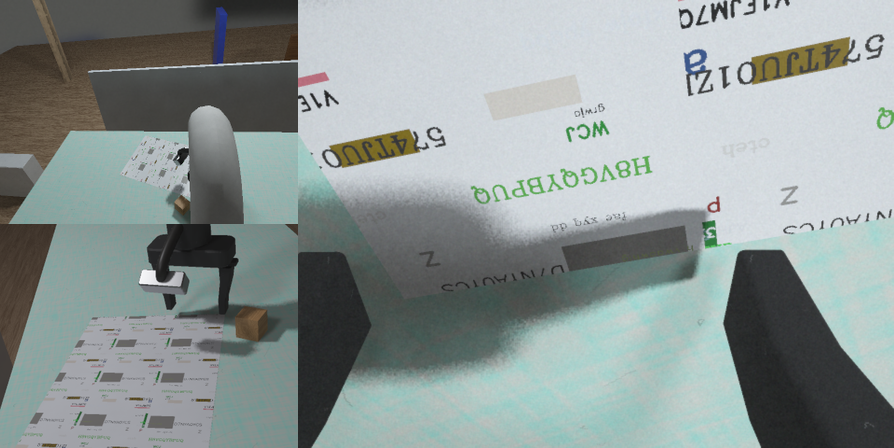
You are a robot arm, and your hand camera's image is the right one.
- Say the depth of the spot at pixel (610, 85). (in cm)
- roughly 9.2 cm
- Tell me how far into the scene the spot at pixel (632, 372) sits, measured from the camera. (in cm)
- roughly 14.5 cm
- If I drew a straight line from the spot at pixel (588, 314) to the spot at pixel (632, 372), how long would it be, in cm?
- roughly 2.7 cm
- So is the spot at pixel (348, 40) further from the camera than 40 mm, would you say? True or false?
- true
